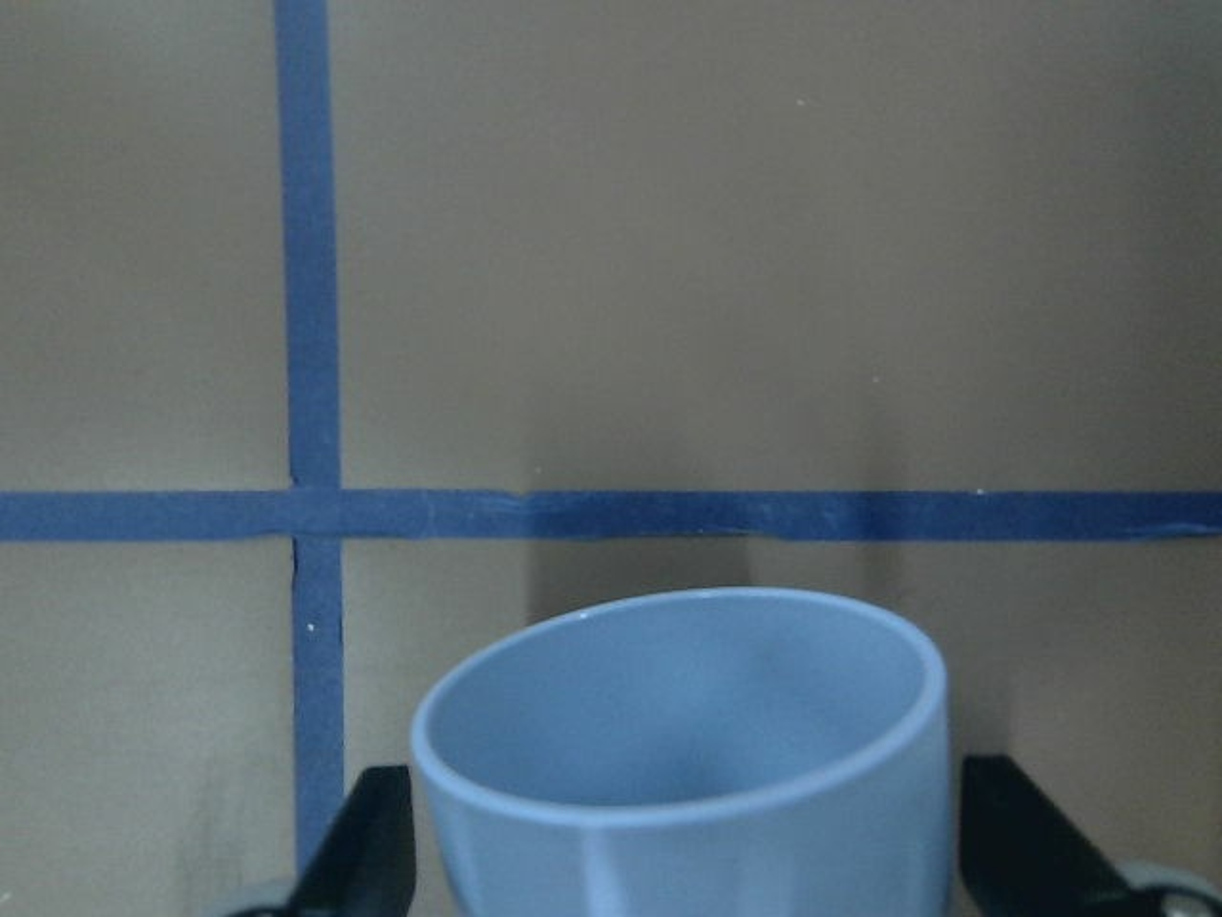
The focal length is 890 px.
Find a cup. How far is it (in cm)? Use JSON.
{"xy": [682, 753], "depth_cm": 16.7}
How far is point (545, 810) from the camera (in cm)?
13.3
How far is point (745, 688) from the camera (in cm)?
16.7
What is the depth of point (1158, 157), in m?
0.170
